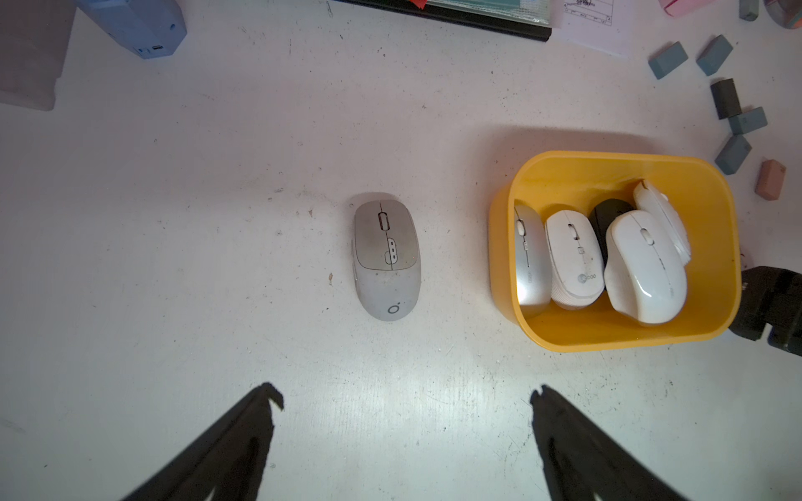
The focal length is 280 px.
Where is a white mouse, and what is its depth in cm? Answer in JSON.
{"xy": [644, 272], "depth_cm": 25.8}
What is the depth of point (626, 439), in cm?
31.5
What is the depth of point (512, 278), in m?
0.247
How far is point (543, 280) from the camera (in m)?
0.284
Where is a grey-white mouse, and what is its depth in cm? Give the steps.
Pixel: (385, 237)
Endpoints: (353, 263), (419, 257)
Span in pixels = √((419 − 353)² + (263 − 257)²) = 66 px
Actual span ≈ 6.0 cm
Distance from the camera = focal length × actual span / span in pixels = 280 × 6.0 / 66 = 25.5 cm
